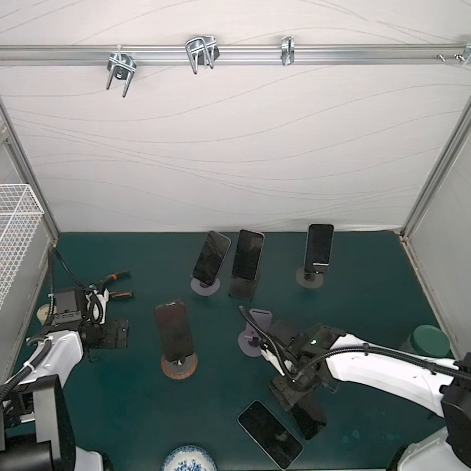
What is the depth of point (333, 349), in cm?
60.5
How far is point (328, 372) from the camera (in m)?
0.613
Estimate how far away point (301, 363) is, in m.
0.626
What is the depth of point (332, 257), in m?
1.049
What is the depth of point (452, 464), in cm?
53.1
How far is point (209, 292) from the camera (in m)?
1.092
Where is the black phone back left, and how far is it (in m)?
(215, 250), 1.011 m
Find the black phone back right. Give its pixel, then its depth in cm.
(317, 232), 103.4 cm
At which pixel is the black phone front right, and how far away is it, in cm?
(255, 417), 84.9 cm
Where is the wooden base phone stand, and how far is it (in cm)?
(182, 369), 93.0 cm
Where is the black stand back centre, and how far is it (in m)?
(239, 288), 1.106 m
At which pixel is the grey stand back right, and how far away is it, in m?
(307, 279), 1.129 m
